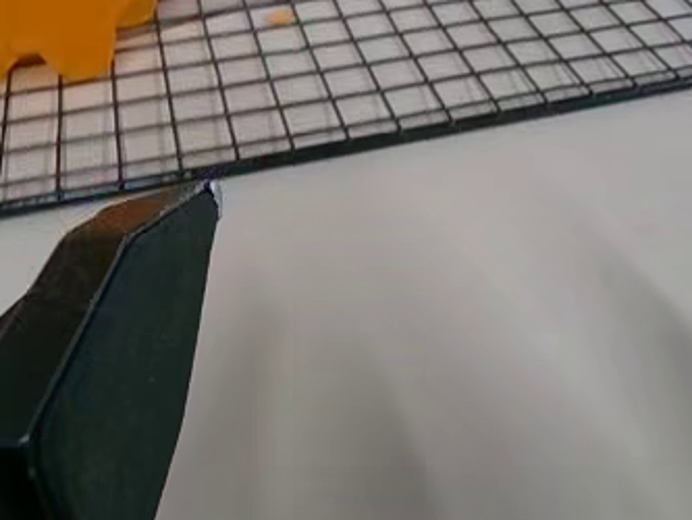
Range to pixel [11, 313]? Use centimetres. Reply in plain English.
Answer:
In this image, the depth of pixel [11, 313] is roughly 7.4 cm.
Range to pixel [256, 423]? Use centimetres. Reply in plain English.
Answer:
The distance from the camera to pixel [256, 423] comes out to 14.9 cm.
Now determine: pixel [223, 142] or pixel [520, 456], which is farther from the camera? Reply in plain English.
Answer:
Ranking pixel [223, 142] and pixel [520, 456] by depth, the farther comes out as pixel [223, 142].
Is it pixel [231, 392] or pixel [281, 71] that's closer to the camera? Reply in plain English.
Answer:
In this photo, of pixel [231, 392] and pixel [281, 71], the one closer to the camera is pixel [231, 392].
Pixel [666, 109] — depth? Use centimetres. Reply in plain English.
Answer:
From the look of it, pixel [666, 109] is 20.7 cm from the camera.
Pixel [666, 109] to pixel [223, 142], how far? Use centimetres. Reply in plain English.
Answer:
The direct distance between pixel [666, 109] and pixel [223, 142] works out to 11.4 cm.
